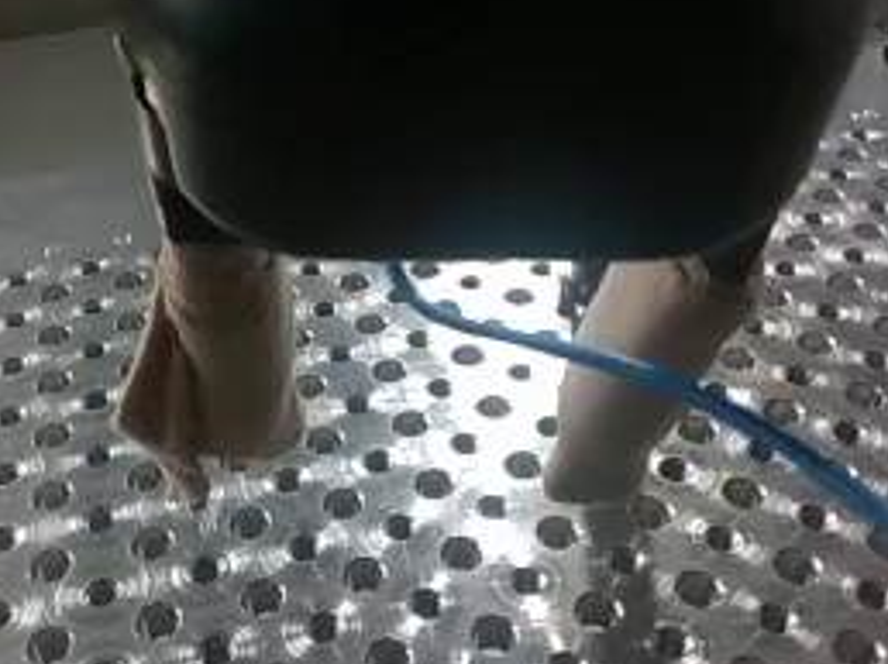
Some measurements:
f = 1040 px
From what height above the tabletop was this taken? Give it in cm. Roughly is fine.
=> around 16 centimetres
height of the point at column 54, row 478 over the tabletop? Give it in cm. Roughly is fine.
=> around 0 centimetres
